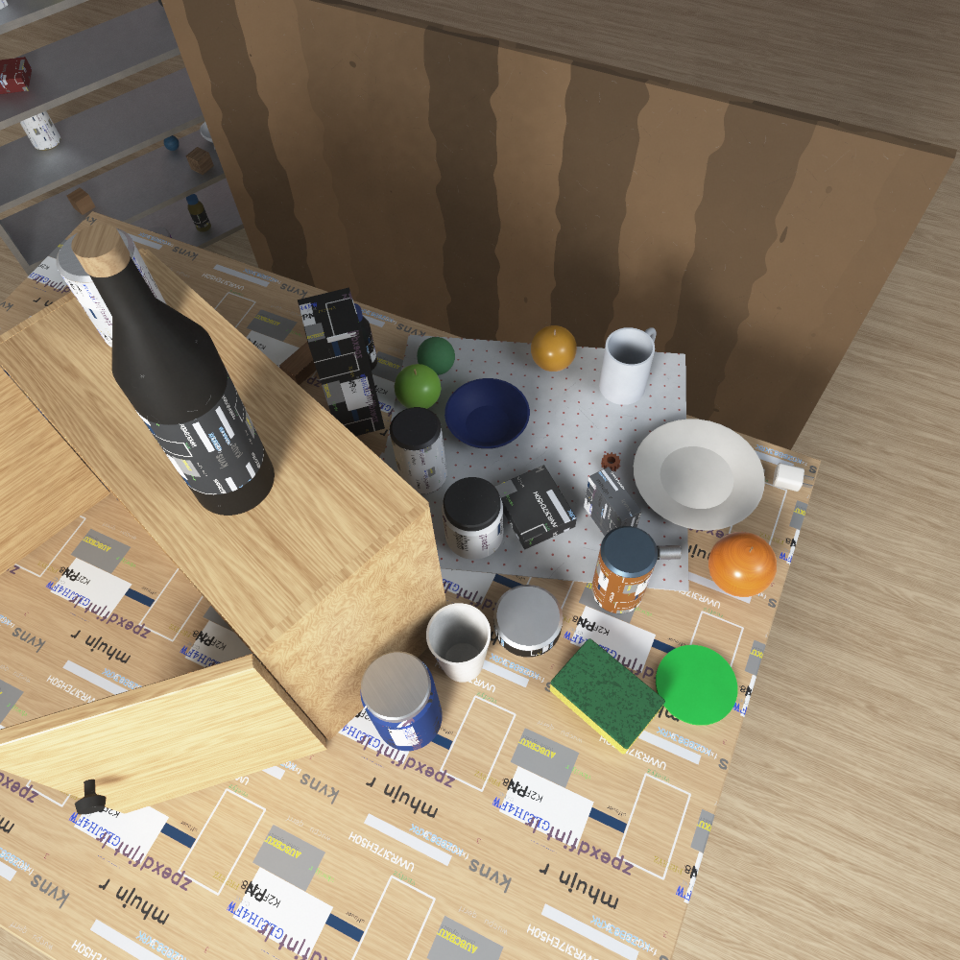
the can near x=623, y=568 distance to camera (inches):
36.4
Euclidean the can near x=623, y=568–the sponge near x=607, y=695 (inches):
6.0
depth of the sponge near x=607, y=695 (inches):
37.1
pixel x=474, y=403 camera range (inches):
46.7
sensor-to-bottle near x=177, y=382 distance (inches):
23.3
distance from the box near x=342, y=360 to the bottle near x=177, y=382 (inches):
17.6
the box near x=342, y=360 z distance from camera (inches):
40.5
